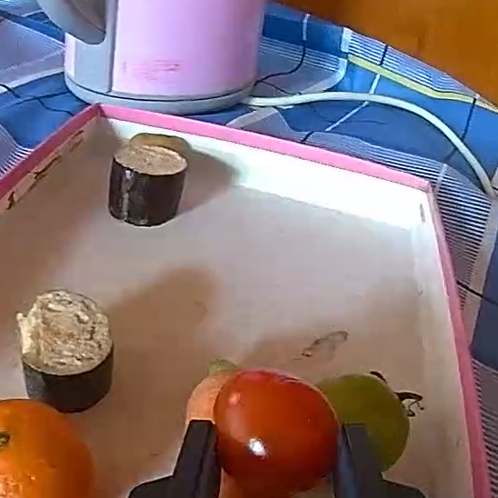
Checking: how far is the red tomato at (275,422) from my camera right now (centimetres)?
11.2 cm.

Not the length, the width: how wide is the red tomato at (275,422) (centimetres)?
2.5 cm.

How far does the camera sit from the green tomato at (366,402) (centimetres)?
15.8 cm.

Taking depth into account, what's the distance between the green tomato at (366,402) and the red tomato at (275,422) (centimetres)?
5.3 cm.

